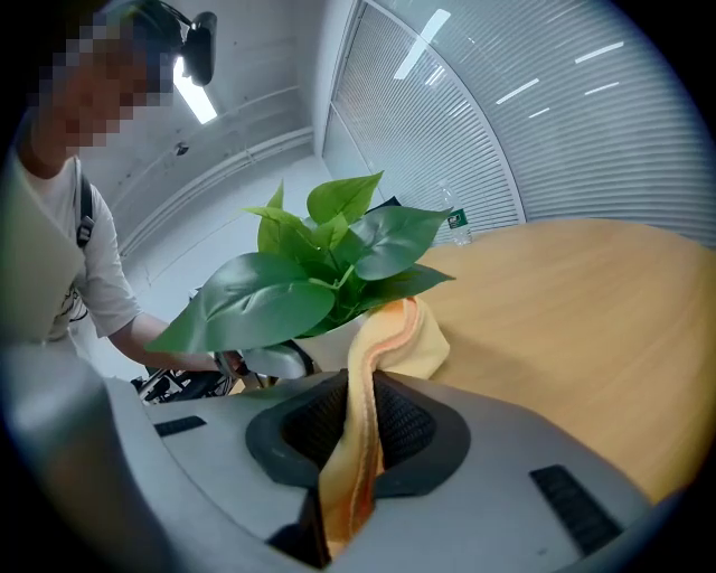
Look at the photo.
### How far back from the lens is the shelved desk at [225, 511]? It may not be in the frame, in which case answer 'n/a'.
n/a

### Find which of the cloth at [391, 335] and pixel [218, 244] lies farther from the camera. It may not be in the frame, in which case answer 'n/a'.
Pixel [218, 244]

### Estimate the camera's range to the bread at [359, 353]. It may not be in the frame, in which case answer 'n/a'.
n/a

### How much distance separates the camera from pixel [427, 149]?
2.6 feet

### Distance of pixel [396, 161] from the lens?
3.5 feet

